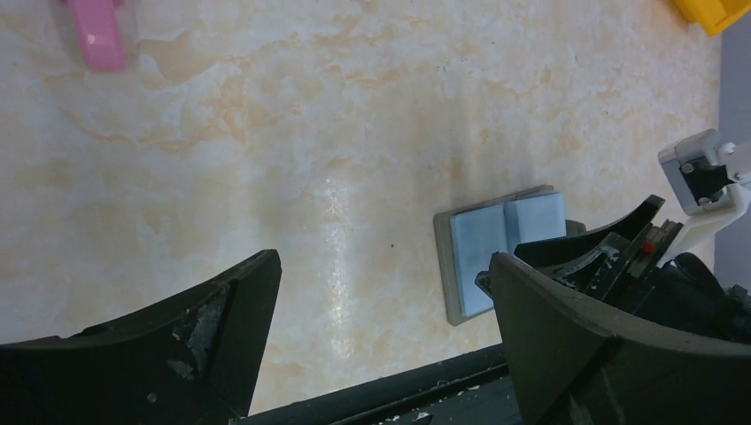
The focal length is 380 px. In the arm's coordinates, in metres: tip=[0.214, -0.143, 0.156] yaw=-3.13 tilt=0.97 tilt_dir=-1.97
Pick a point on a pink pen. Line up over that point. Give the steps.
Pink pen: at (100, 42)
Where the gripper would land: (281, 238)
Offset right in the picture ≈ -0.103 m
Offset up in the picture ≈ 0.108 m
Picture right, in the arm's axes = (cos(yaw), sin(yaw)) = (cos(-3.13), sin(-3.13)) = (-1.000, -0.012)
Picture up, in the arm's axes = (-sin(yaw), cos(yaw)) = (0.012, -1.000)
Move = offset right · picture right + offset up · picture up = -0.103 · (-1.000, -0.012) + 0.108 · (0.012, -1.000) = (0.104, -0.107) m
Target = tip + move = (0.214, -0.143) + (0.104, -0.107) = (0.318, -0.250) m
Distance to move = √(0.104² + (-0.107)²) = 0.149 m
Lined up already (within 0.02 m)? 0.149 ≥ 0.02, so no
